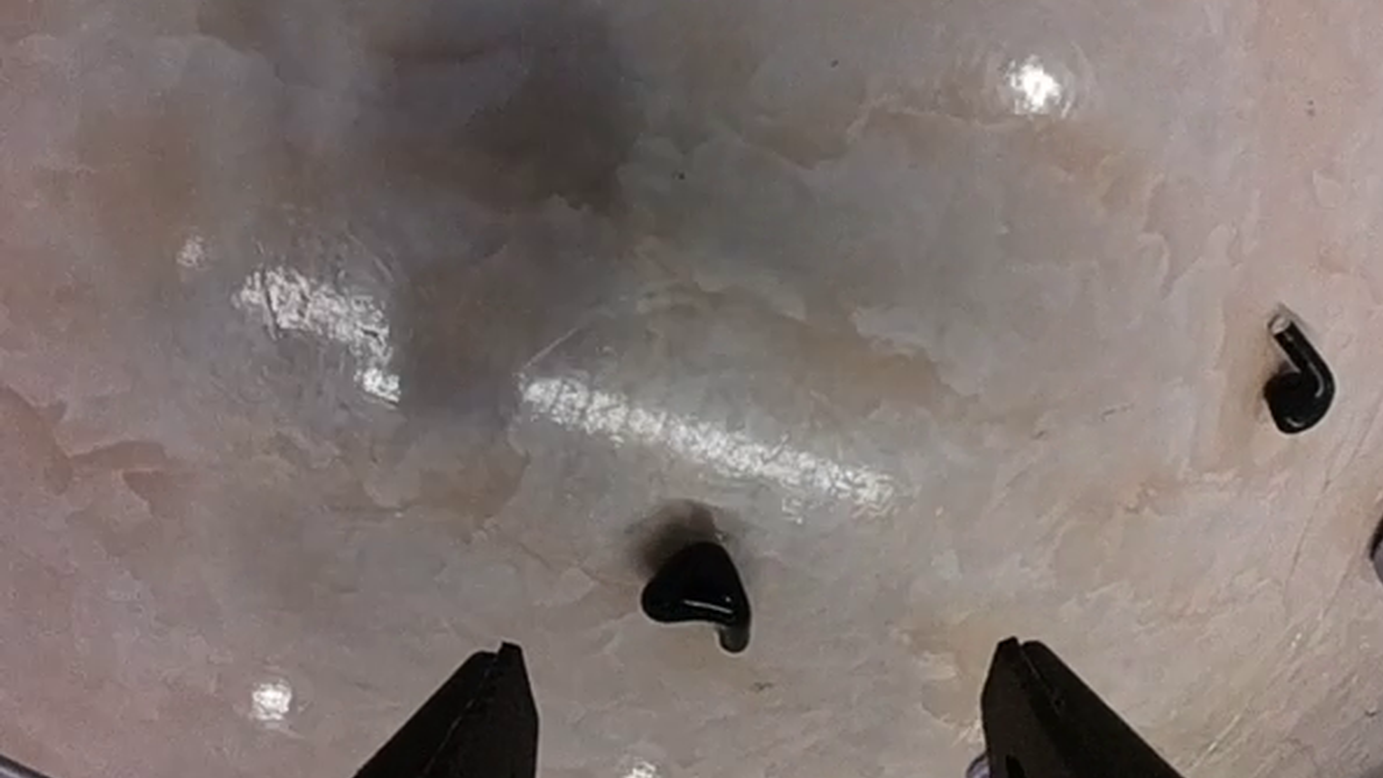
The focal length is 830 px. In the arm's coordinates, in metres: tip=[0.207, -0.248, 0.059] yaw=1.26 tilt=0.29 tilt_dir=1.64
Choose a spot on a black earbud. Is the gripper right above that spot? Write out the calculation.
Black earbud: at (1300, 392)
Going straight down, the gripper lands at: (673, 478)
Gap right in the picture ≈ 0.151 m
Gap up in the picture ≈ -0.007 m (as if seen from straight overhead; perspective puts the point's pixel above the landing spot)
Picture right, in the arm's axes = (cos(yaw), sin(yaw)) = (cos(1.26), sin(1.26)) = (0.306, 0.952)
Picture up, in the arm's axes = (-sin(yaw), cos(yaw)) = (-0.952, 0.306)
Move = gap right × picture right + gap up × picture up = 0.151 × (0.306, 0.952) + (-0.007) × (-0.952, 0.306) = (0.053, 0.142) m
Target = tip + move = (0.207, -0.248) + (0.053, 0.142) = (0.260, -0.106) m
Distance to move = √(0.053² + 0.142²) = 0.152 m
Lined up (within 0.02 m)? 0.152 ≥ 0.02, so no
